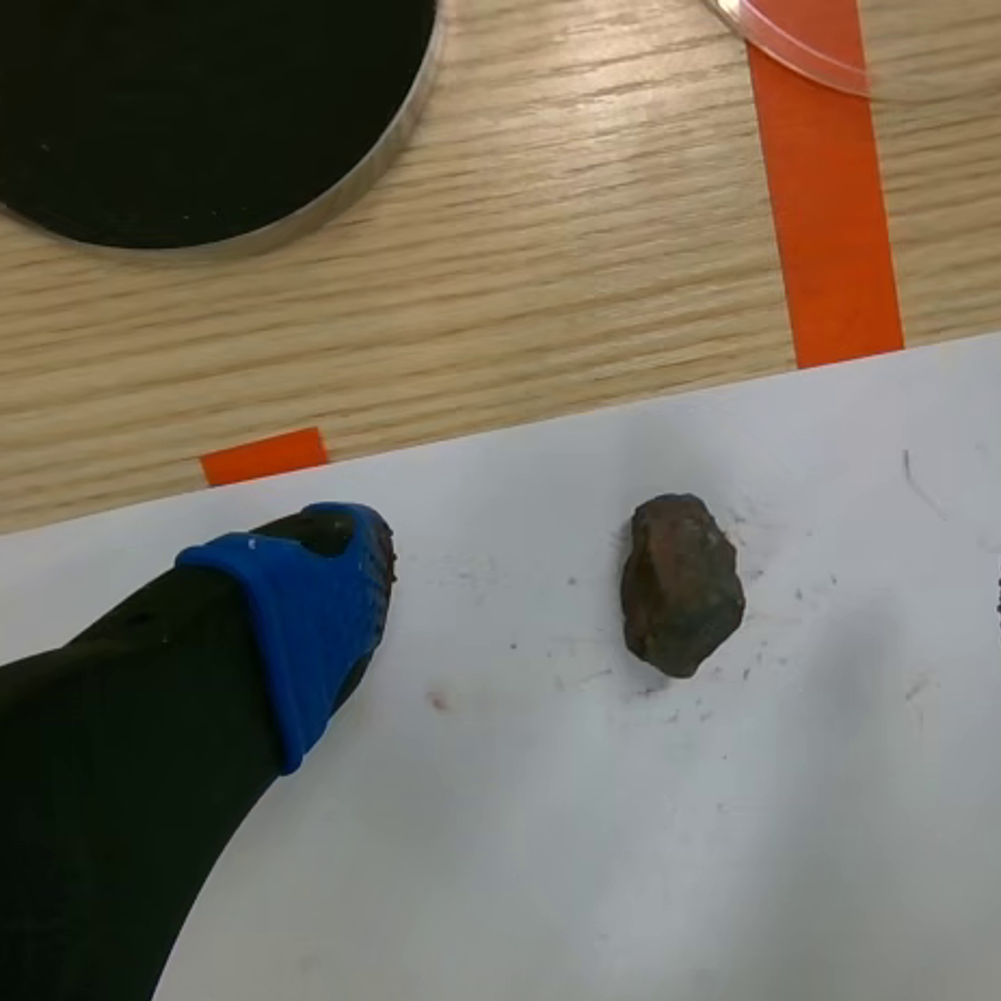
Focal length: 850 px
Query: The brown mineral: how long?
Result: 30 mm
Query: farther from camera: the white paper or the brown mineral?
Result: the white paper
